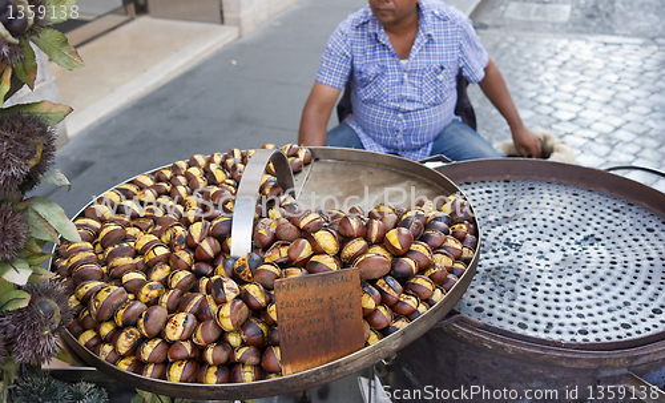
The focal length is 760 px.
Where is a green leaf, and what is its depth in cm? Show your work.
Pixel: (57, 48)
Opposite edges: (39, 33), (81, 65)
Span in the image = √((81 − 39)² + (65 − 33)²) = 53 px
Real span ≈ 6.4 cm
Distance = focal length × real span / span in the image = 760 × 6.4 / 53 = 91.8 cm
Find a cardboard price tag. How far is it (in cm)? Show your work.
Pixel: (318, 318)
Opposite edges: (289, 374), (346, 269)
Span in the image = √((346 − 289)² + (374 − 269)²) = 119 px
Real span ≈ 15.8 cm
Distance = focal length × real span / span in the image = 760 × 15.8 / 119 = 100.9 cm
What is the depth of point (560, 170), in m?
1.501
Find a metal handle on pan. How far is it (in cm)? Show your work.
Pixel: (252, 193)
Opposite edges: (232, 256), (277, 149)
Span in the image = √((277 − 232)² + (256 − 149)²) = 116 px
Real span ≈ 16.1 cm
Distance = focal length × real span / span in the image = 760 × 16.1 / 116 = 105.5 cm
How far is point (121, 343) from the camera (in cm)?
101.8
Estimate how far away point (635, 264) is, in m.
1.256
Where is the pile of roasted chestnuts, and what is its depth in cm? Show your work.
Pixel: (232, 301)
Opposite edges: (60, 281), (475, 245)
Span in the image = √((475 − 60)² + (281 − 245)²) = 417 px
Real span ≈ 60.2 cm
Distance = focal length × real span / span in the image = 760 × 60.2 / 417 = 109.7 cm
